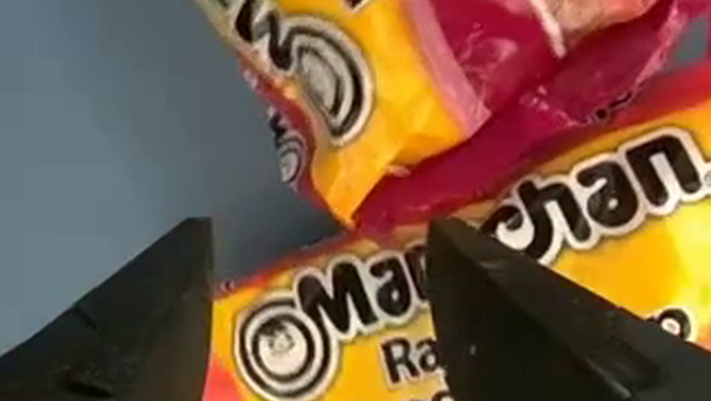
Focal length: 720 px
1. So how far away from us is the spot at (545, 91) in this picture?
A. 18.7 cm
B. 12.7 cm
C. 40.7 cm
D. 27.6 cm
B.
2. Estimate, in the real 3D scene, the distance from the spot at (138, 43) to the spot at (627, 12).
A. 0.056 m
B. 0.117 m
B.
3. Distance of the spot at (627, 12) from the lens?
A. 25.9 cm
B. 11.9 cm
B.
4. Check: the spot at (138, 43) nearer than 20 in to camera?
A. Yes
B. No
A.
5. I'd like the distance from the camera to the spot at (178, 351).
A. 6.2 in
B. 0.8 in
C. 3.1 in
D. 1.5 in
C.
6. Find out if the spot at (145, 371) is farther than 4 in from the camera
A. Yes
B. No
B.
